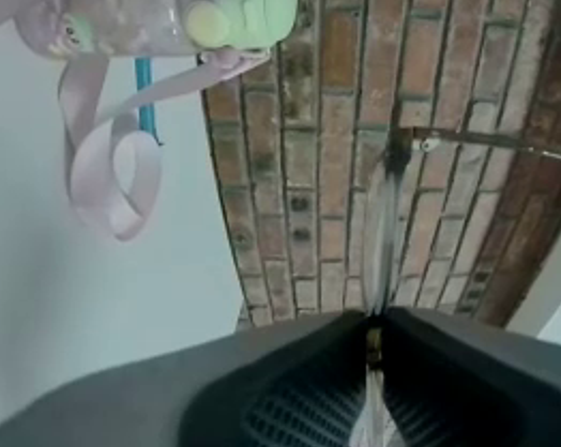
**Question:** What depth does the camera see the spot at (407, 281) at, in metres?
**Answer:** The depth is 0.731 m.

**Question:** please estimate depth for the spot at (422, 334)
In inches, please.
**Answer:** The spot at (422, 334) sits about 3.5 in away.

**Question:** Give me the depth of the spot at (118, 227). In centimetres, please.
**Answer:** Around 30.0 cm.

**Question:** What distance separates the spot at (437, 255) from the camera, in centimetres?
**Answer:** Around 65.9 cm.

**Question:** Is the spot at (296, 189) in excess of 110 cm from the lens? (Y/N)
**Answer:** N

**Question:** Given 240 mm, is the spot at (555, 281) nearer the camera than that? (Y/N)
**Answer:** N

